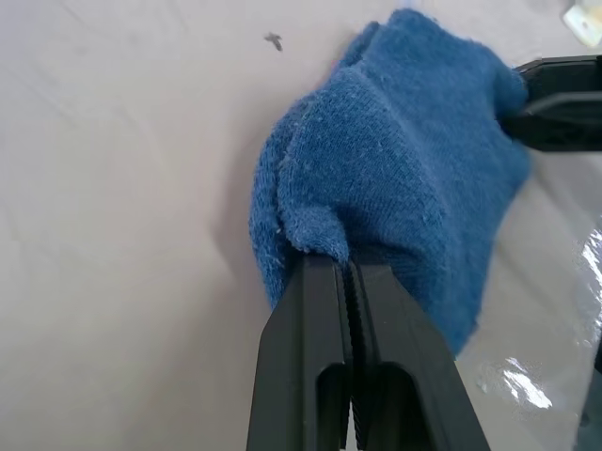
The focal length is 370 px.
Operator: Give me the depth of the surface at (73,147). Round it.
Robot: around 0.09 m
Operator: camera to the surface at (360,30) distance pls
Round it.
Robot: around 0.16 m
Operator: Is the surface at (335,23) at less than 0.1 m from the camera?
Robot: no
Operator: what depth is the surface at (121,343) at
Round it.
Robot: around 0.08 m
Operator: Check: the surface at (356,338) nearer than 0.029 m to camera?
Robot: no
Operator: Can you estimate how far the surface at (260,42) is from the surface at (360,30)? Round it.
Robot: around 0.06 m
